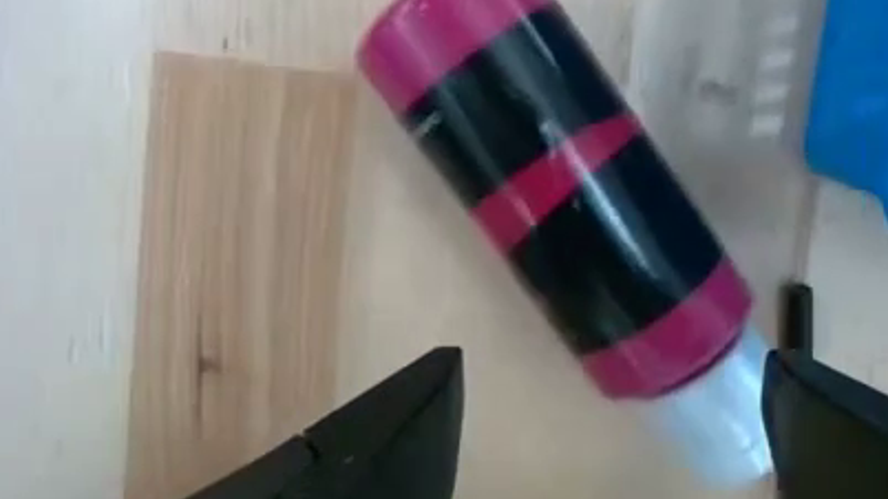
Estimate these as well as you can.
what's the side-to-side gap from the fingers to the white cap
Give it in centimetres. Tell me briefly.
I'd say 1.7 cm to the right.
how much further forward from fingertips to the white cap
Give it in centimetres. Tell me briefly.
Something like 1.2 cm.
What is the vertical displacement of the white cap from the gripper axis in the gripper frame? Give it in centimetres. Tell me briefly.
Offset is 1.4 cm down.
